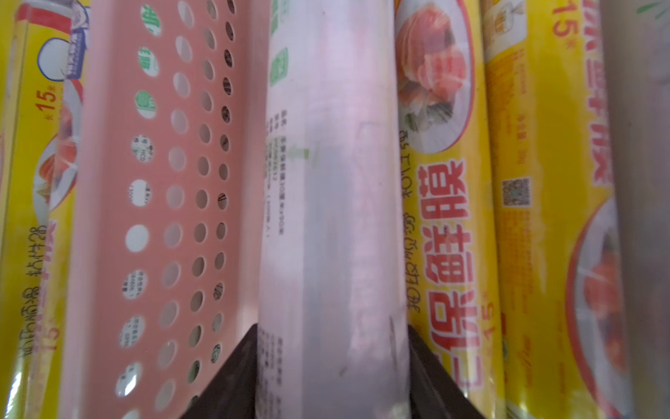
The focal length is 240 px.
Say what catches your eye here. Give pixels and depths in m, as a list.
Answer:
- basket [110,234]: 0.078 m
- held roll [330,177]: 0.069 m

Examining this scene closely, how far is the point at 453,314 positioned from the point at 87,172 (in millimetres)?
130

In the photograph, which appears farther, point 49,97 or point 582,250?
point 49,97

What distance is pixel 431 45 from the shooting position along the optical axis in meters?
0.093

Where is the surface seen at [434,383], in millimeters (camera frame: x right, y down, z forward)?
(25, 41, 63)

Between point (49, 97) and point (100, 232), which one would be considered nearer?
point (100, 232)

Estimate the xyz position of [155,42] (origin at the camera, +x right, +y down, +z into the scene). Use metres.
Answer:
(-0.068, -0.059, 0.088)

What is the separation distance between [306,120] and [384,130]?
0.024m

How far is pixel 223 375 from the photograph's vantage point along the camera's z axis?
7.0cm

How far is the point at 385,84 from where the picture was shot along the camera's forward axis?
0.079 m

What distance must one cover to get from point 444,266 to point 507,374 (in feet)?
0.172

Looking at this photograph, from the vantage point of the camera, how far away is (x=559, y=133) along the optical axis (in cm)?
9.1

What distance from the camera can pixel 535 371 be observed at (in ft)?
0.310

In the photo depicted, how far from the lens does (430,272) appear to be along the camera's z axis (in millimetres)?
91

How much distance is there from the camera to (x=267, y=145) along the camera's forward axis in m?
0.078

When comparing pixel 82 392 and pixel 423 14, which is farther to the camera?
pixel 423 14

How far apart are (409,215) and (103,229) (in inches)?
4.16

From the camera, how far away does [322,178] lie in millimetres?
69
